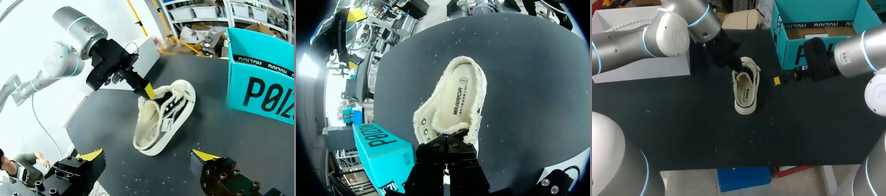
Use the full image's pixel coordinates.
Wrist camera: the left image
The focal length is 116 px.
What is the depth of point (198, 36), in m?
1.753
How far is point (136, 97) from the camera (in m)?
0.482
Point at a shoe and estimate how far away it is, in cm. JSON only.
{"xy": [161, 118], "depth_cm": 26.2}
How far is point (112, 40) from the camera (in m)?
0.225
